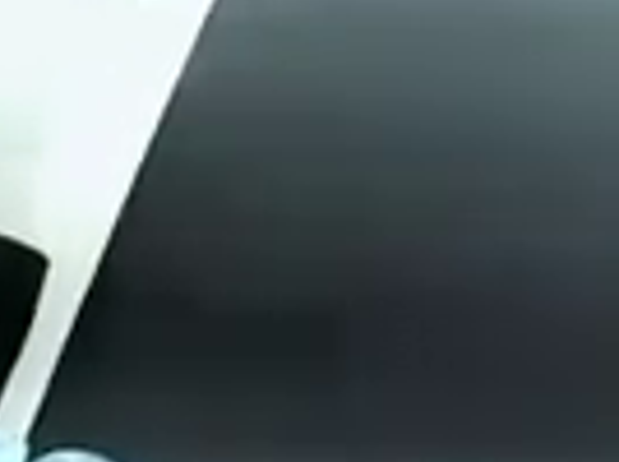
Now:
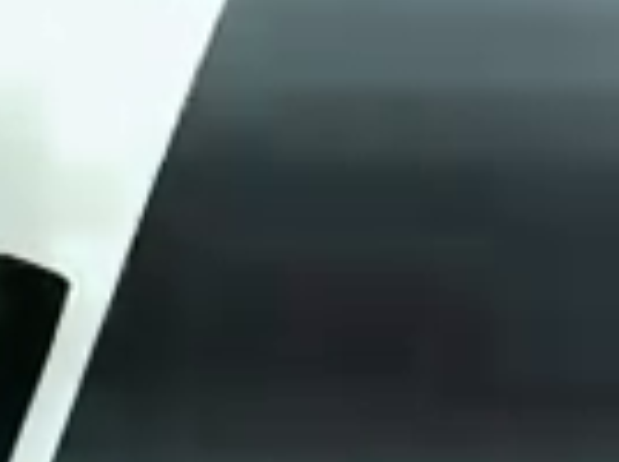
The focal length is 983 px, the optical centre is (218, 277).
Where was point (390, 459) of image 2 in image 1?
[345, 443]
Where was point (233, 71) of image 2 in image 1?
[214, 77]
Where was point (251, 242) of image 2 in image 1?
[222, 235]
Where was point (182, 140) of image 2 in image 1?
[163, 139]
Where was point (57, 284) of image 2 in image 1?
[38, 261]
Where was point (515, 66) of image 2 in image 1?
[479, 82]
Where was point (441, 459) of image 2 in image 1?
[394, 446]
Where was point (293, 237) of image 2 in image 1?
[261, 233]
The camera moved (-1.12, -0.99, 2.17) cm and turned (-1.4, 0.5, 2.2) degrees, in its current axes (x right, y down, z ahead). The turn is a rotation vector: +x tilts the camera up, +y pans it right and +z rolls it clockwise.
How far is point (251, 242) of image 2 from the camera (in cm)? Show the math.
In image 1: (222, 235)
Lens distortion: small
Corrected for the turn = (222, 235) rotated by (1.4, -0.5, -2.2) degrees = (211, 211)
Disparity in x = 211 − 251 = -40 px
Pixels from centre = 211 − 218 = -7 px
Depth = (focal length × move right − pixels from centre × move ahead) ÷ disparity = (983 × (-1.12) − (-7) × 2.17) ÷ (-40) = (-1100.96 − (-15.19)) ÷ (-40) = -1085.77 ÷ (-40) = 27.1 cm
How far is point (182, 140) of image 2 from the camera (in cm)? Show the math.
In image 1: (163, 139)
Lens distortion: small
Corrected for the turn = (163, 139) rotated by (1.4, -0.5, -2.2) degrees = (148, 117)
Disparity in x = 148 − 182 = -34 px
Pixels from centre = 148 − 218 = -70 px
Depth = (focal length × move right − pixels from centre × move ahead) ÷ disparity = (983 × (-1.12) − (-70) × 2.17) ÷ (-34) = (-1100.96 − (-151.9)) ÷ (-34) = -949.06 ÷ (-34) = 27.9 cm
